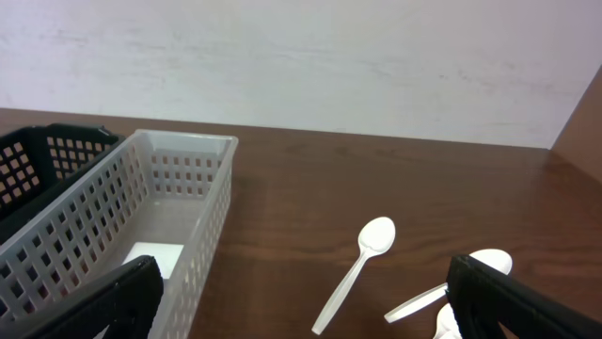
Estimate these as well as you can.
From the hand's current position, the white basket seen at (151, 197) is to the left.
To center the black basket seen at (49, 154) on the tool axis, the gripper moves 30 cm to the left and 6 cm down.
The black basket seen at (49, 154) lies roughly 40 cm from the fingertips.
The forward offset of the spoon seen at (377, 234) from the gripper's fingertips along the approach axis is 22 cm.
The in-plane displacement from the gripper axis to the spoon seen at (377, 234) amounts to 9 cm to the right and 15 cm down.
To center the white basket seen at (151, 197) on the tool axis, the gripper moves 19 cm to the left and 13 cm down.
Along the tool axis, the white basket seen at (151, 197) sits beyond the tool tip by 27 cm.
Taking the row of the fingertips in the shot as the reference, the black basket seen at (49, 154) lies above it.
